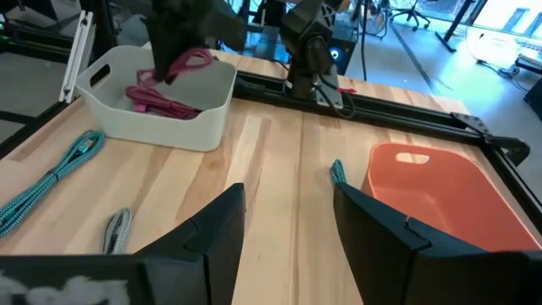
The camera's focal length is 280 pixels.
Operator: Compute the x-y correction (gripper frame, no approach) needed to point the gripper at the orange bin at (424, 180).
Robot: It's 8.2 inches right and 4.8 inches down in the gripper's frame.
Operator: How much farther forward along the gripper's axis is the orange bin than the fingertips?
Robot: The orange bin is 9.9 inches ahead.
